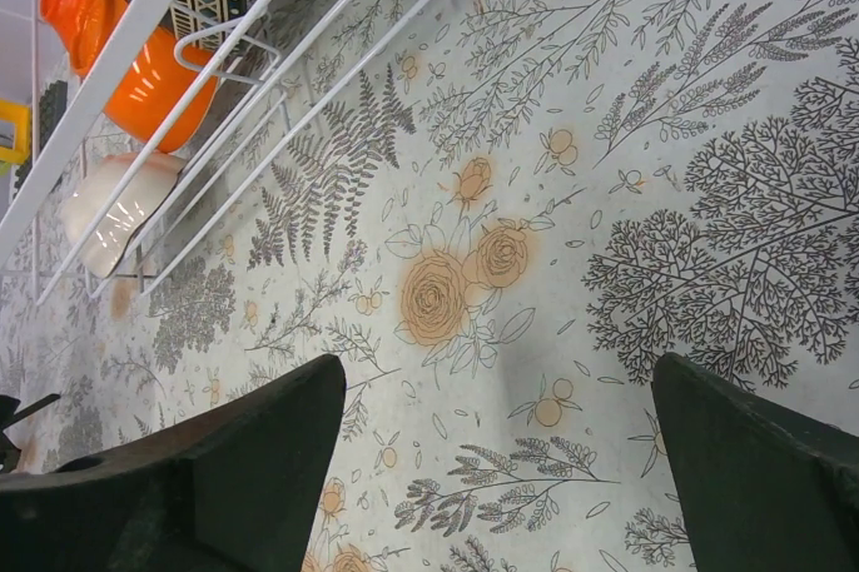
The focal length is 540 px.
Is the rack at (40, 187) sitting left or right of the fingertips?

left

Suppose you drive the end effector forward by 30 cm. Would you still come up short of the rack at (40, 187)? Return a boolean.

False

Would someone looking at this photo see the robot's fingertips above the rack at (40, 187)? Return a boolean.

False

